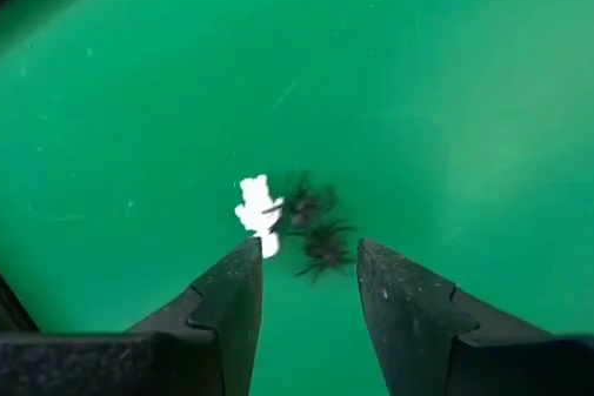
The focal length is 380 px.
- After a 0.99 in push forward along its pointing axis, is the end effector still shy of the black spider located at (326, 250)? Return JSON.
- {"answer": true}
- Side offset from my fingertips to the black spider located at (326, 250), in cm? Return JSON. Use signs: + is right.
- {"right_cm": 1.3}
